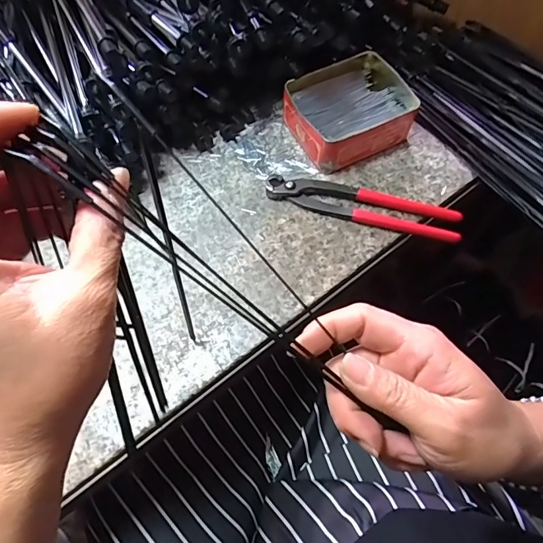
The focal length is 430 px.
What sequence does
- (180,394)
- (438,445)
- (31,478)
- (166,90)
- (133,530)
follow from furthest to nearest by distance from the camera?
1. (133,530)
2. (166,90)
3. (180,394)
4. (438,445)
5. (31,478)

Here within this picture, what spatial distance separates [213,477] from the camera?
50.0 cm

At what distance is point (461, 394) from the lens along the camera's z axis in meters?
0.197

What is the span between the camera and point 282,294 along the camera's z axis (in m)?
0.399

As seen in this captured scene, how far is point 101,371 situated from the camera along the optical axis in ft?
0.557

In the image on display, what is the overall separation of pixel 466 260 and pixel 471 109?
0.661 meters

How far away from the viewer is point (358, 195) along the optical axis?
0.437 m

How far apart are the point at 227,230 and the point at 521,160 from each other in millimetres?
315

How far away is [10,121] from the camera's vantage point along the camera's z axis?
5.98 inches

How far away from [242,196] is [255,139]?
0.081 m

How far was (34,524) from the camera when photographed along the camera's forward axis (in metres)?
0.164

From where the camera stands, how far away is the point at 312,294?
401 mm

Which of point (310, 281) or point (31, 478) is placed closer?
point (31, 478)

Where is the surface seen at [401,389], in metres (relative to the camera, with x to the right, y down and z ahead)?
(0.061, 0.055, 0.199)

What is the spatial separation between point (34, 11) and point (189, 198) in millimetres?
266

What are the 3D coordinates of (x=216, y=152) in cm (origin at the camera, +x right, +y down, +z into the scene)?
(-6.2, -13.3, 47.5)

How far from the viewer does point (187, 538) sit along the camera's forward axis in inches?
17.43

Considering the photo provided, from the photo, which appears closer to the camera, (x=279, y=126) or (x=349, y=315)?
(x=349, y=315)

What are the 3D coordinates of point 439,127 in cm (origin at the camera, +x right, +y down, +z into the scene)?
(19.4, -16.6, 49.1)

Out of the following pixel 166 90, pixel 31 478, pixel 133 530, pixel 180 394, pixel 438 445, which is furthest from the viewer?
pixel 133 530

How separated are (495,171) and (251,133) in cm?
26.7

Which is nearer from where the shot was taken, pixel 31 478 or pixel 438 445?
pixel 31 478

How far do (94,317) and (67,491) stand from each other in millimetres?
247
